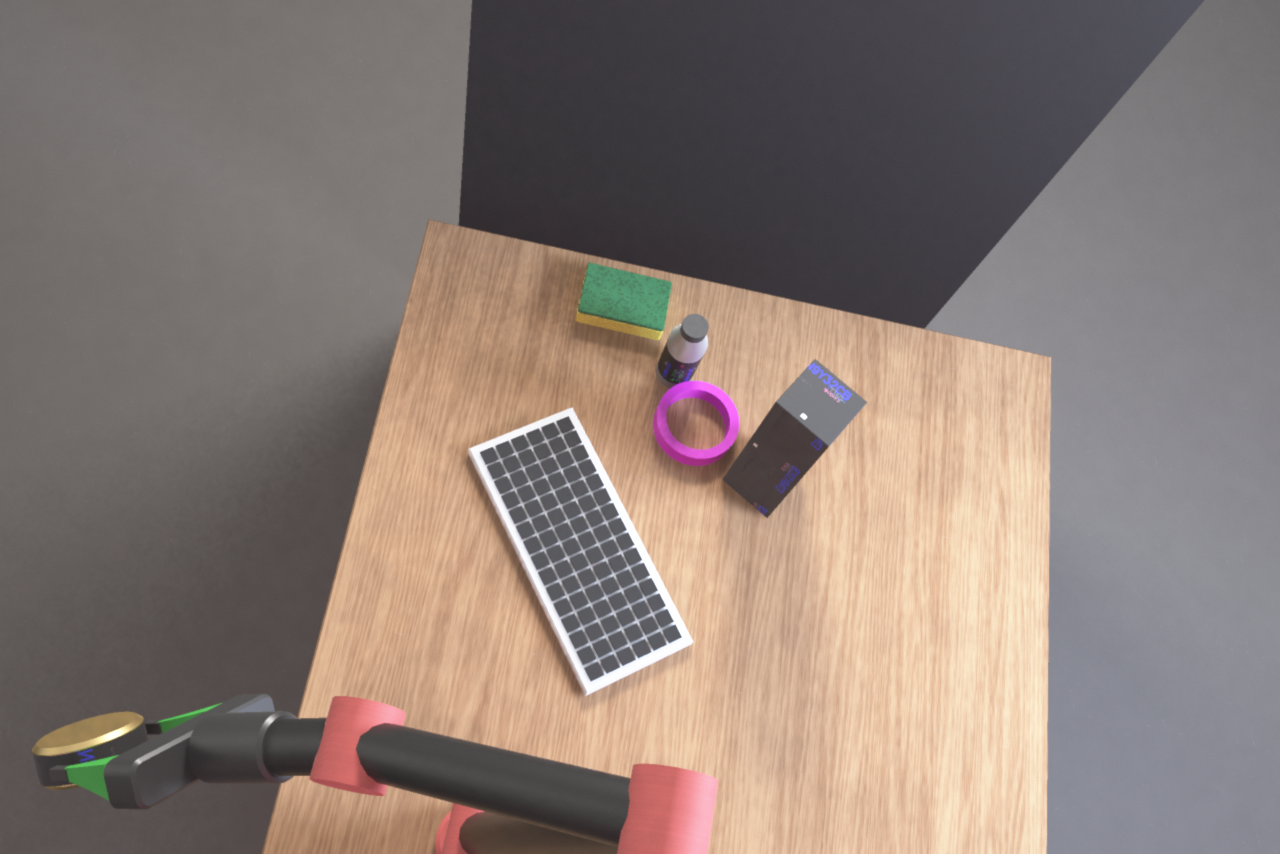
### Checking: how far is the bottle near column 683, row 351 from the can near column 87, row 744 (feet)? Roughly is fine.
2 feet

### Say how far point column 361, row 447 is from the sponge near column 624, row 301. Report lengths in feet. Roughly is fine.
3 feet

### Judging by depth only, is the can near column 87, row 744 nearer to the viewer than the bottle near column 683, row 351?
yes

